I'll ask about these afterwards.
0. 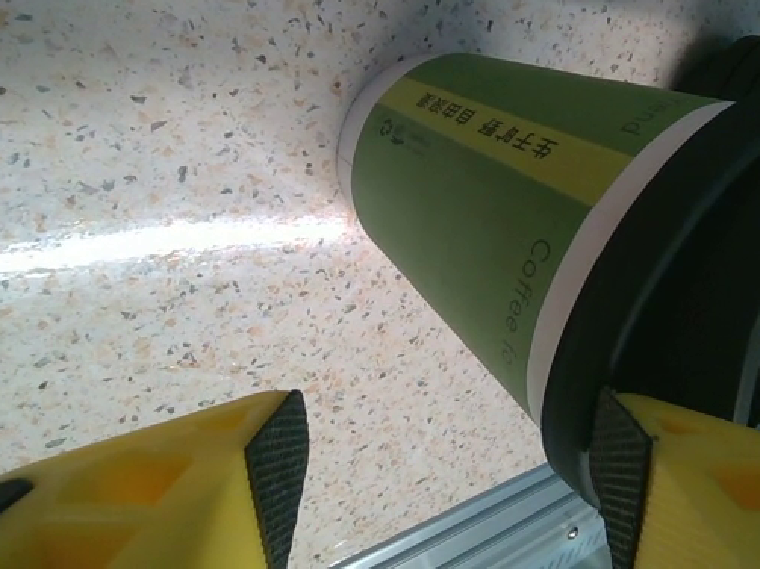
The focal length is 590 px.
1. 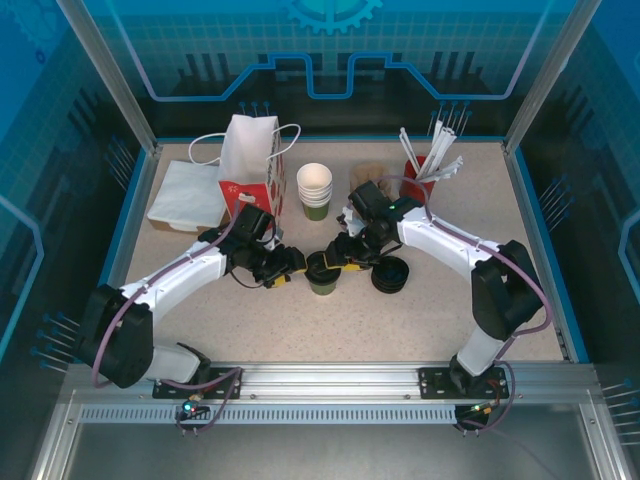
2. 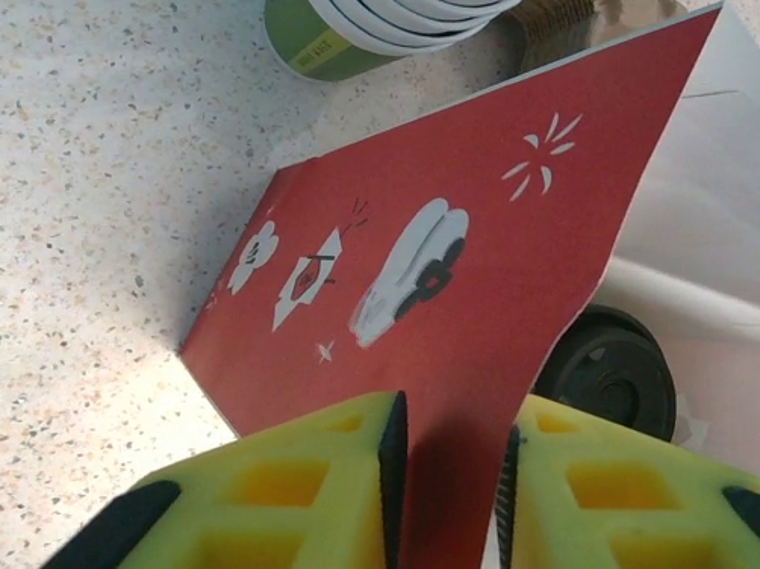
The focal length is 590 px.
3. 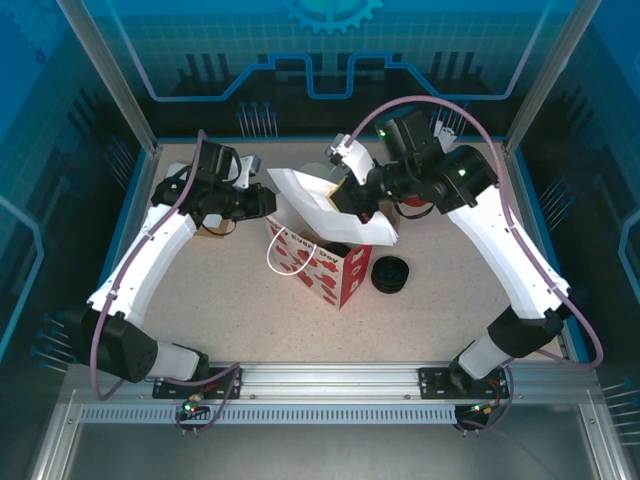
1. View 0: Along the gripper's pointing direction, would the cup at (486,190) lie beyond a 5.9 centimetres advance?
no
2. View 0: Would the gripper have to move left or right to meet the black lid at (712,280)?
Right, judging by the image.
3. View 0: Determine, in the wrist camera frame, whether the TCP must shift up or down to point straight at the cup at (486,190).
Go up to aim at the cup at (486,190).
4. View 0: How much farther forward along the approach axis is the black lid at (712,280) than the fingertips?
Approx. 0.7 centimetres.
